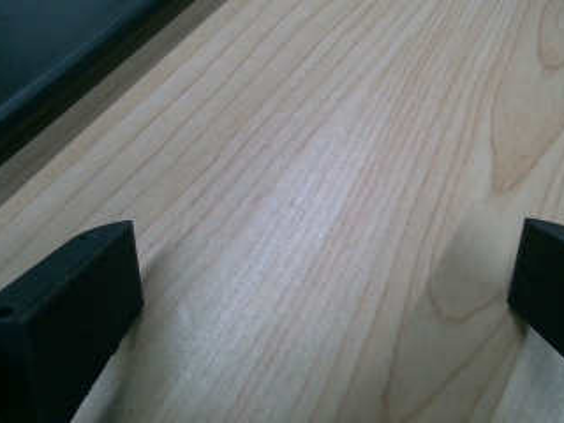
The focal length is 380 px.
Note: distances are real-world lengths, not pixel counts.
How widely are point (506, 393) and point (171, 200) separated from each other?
10.5 centimetres

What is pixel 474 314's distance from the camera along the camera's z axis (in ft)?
0.336

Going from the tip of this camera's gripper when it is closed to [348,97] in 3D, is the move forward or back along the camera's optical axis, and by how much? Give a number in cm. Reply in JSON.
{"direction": "forward", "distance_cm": 2.2}

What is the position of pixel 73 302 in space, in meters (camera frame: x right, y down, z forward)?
(-0.036, 0.016, 0.065)

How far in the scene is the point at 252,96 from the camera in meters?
0.135

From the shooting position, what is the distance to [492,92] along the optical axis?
0.447ft

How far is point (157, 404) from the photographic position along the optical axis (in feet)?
0.305

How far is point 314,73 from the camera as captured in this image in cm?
14.0

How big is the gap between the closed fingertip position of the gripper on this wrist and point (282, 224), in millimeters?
11

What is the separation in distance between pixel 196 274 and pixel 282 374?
1.40 inches

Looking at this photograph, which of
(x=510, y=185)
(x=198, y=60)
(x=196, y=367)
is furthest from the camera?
(x=198, y=60)

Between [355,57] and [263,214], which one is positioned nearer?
[263,214]

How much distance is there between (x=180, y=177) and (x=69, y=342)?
6.5cm

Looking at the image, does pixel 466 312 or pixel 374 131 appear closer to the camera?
pixel 466 312

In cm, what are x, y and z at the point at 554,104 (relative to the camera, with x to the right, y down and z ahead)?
(9.7, -3.8, 13.4)

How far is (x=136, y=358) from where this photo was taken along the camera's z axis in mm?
97

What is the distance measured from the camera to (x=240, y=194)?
0.118 m

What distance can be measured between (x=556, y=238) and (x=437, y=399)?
0.156 ft

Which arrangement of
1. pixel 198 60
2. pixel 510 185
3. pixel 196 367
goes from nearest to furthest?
pixel 196 367 → pixel 510 185 → pixel 198 60

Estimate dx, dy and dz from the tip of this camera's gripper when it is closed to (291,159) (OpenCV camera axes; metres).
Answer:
(-0.007, -0.024, 0.010)

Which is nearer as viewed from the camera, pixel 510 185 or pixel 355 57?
pixel 510 185

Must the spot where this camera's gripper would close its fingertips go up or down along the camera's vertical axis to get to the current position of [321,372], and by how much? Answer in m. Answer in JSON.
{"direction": "down", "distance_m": 0.033}

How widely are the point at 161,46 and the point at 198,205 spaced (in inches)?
2.79

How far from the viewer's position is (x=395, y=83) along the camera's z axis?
0.138m

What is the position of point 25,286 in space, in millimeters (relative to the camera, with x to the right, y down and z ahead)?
(-42, 12, 62)

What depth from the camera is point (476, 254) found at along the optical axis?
0.110 metres
